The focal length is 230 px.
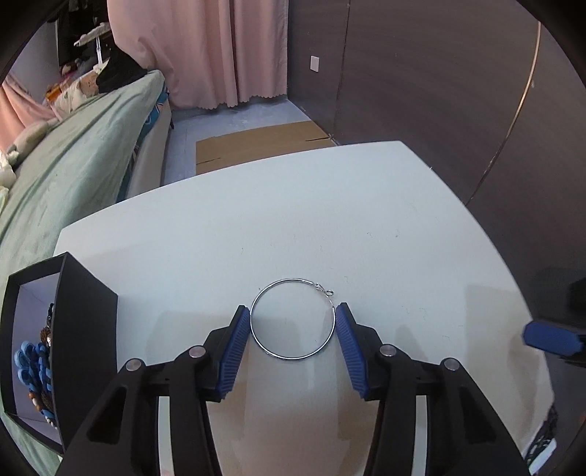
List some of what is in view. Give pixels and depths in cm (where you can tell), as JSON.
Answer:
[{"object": "white table", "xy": [293, 220], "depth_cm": 16.9}, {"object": "dark wall", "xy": [440, 92], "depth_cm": 39.3}, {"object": "thin silver hoop", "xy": [293, 357]}, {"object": "open black box", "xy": [84, 330]}, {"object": "green cover", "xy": [73, 165]}]

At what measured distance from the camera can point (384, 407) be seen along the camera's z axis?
0.153 ft

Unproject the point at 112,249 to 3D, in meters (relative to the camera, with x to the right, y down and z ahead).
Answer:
(-0.157, -0.001, 0.150)

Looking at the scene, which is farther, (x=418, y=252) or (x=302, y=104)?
(x=302, y=104)

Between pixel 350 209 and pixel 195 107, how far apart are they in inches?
62.09

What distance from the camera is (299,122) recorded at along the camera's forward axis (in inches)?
46.00

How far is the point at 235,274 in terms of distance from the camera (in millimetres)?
144

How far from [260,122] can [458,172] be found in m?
1.107

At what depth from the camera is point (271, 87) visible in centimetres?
121.3

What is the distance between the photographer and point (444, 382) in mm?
51

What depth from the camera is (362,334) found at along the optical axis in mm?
84

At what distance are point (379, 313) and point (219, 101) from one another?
5.226 feet

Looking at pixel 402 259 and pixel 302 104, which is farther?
pixel 302 104

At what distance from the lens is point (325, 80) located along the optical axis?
2.912 ft

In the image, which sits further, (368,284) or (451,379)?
(368,284)

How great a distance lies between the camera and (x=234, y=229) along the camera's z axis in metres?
0.163

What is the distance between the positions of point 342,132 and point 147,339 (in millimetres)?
1088

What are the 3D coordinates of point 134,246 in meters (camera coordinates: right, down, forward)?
(-0.131, -0.004, 0.153)
